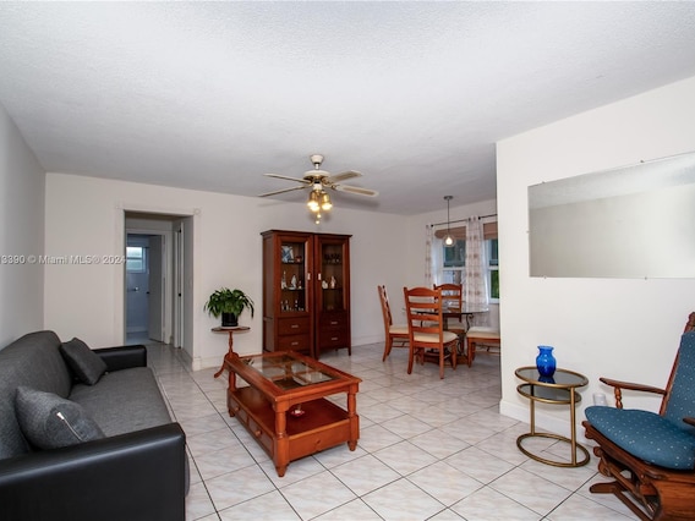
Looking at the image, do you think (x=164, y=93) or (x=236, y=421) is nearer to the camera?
(x=164, y=93)

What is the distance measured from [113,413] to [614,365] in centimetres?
320

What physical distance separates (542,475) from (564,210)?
181cm

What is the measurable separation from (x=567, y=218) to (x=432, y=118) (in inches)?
49.6

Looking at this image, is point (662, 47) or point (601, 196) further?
point (601, 196)

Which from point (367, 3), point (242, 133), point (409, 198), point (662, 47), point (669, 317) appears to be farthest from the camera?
point (409, 198)

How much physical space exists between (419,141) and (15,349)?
3122 mm

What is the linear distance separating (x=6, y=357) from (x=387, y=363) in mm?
3775

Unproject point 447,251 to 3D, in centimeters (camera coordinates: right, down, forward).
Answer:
(181, -17, 614)

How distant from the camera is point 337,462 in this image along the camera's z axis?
7.35 feet

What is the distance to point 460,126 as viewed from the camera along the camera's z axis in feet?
8.60

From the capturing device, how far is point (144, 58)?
1.81 m

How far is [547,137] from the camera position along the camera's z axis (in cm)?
262

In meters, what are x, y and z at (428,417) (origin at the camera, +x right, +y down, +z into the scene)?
(0.70, 1.34, 2.90)

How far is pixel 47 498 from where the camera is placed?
1.23m

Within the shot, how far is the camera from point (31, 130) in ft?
8.93

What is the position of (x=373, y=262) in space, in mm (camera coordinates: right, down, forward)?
(483, 33, 6138)

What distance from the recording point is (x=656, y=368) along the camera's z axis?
2.08 m

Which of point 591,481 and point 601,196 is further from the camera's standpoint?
point 601,196

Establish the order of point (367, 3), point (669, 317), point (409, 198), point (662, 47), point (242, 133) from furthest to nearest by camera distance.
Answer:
point (409, 198), point (242, 133), point (669, 317), point (662, 47), point (367, 3)

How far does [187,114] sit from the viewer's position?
2.44 meters

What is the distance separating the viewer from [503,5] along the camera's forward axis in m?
1.43

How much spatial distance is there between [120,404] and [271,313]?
2.57 metres
